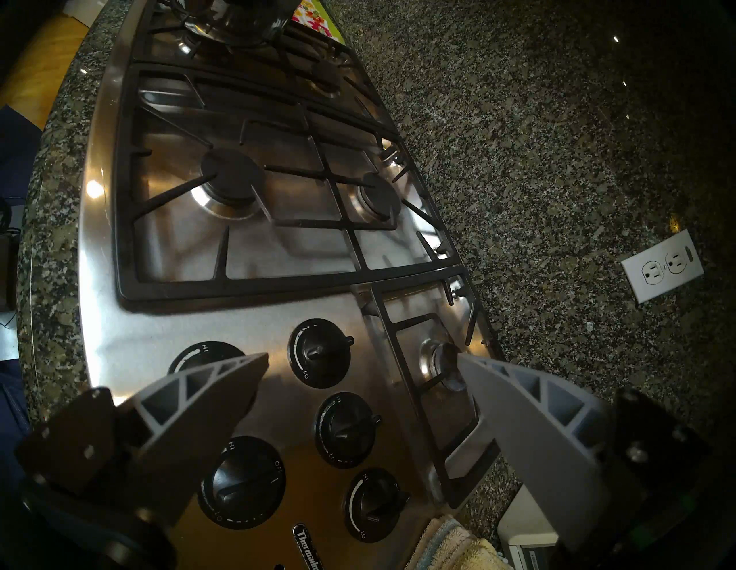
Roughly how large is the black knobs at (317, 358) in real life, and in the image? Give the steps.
Actual size: about 6.7 cm
Endpoints: (313, 387), (325, 319)
Size in pixels = sqrt((325 - 313)^2 + (387 - 319)^2) = 69 px
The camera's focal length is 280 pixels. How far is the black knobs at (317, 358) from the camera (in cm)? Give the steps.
Depth = focal length * actual size / size in pixels = 280 * 6.7 / 69 = 27.2 cm
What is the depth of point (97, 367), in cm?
16.0
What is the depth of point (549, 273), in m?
0.443
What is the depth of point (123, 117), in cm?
21.3
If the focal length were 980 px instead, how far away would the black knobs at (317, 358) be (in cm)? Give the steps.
Depth = focal length * actual size / size in pixels = 980 * 6.7 / 69 = 95.2 cm
